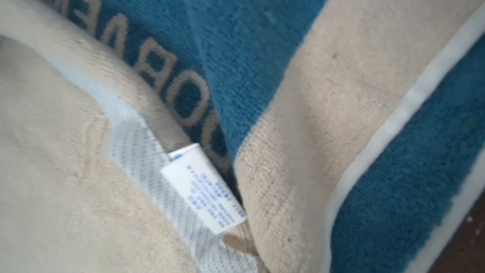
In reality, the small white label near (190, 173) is 0.019 m wide.
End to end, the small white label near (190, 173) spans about 0.041 m.
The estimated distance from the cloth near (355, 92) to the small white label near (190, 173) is 0.076 m.
